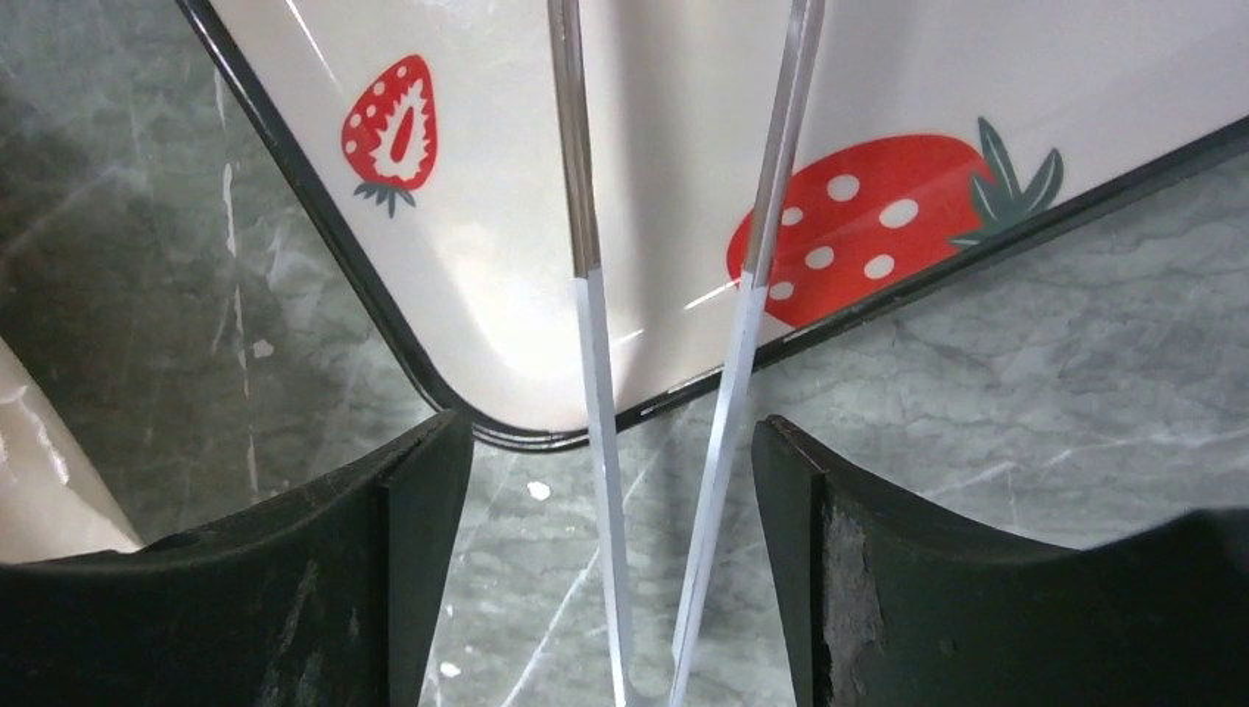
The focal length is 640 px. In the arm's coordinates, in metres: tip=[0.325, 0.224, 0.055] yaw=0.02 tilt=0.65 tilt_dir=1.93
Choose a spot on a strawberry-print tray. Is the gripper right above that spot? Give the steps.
Strawberry-print tray: at (1003, 114)
Spot straight below the gripper: (651, 376)
Error right in the image ~ 0.085 m
Error up in the image ~ 0.072 m
Image right, in the arm's axes = (cos(yaw), sin(yaw)) = (cos(0.02), sin(0.02)) = (1.000, 0.020)
Image up, in the arm's axes = (-sin(yaw), cos(yaw)) = (-0.020, 1.000)
Move = error right * image right + error up * image up = 0.085 * (1.000, 0.020) + 0.072 * (-0.020, 1.000) = (0.084, 0.074) m
New position = tip + move = (0.325, 0.224) + (0.084, 0.074) = (0.409, 0.298) m
Distance to move = sqrt(0.084**2 + 0.074**2) = 0.112 m
Lined up (within 0.02 m)? 0.112 >= 0.02, so no
